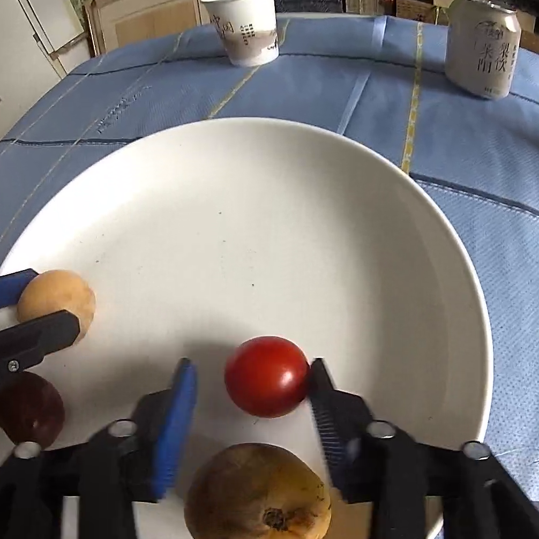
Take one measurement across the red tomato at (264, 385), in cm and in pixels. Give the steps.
Physical size ≈ 2.9 cm
Edge pixels: (262, 418), (269, 335)
Apparent size = √((269 − 262)² + (418 − 335)²) = 83 px
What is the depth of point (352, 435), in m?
0.071
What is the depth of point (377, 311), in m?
0.135
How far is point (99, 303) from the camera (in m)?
0.172
